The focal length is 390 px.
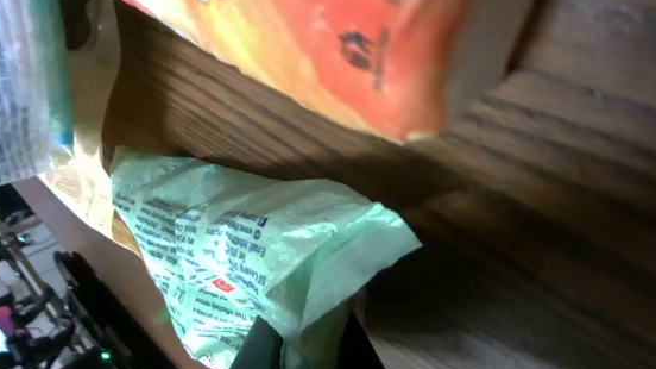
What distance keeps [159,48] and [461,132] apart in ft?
0.31

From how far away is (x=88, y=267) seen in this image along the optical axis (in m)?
0.43

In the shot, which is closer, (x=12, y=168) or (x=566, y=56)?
(x=566, y=56)

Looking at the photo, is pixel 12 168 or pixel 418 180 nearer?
pixel 418 180

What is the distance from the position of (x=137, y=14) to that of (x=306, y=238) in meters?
0.09

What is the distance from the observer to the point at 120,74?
0.464 feet

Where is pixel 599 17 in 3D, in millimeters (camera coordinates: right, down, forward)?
(32, -20, 46)

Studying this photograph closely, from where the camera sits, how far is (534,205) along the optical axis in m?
0.06

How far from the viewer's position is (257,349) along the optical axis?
0.07m

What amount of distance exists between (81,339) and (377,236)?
0.47 metres

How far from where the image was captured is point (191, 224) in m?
0.10

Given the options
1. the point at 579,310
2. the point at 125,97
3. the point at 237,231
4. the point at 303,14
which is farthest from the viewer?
the point at 125,97

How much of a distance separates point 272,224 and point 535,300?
0.168 feet

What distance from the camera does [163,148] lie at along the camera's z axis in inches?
5.73

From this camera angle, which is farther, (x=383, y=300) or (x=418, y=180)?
(x=383, y=300)

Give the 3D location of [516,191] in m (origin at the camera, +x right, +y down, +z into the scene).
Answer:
(0.030, 0.001, 0.062)

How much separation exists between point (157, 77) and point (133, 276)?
8.67 inches

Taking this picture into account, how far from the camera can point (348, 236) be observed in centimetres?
7.4

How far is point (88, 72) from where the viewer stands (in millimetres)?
108

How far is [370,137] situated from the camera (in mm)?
77

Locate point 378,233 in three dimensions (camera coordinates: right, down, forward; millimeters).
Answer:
(10, 9, 74)

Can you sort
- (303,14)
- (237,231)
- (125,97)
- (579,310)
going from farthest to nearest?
(125,97) → (237,231) → (579,310) → (303,14)
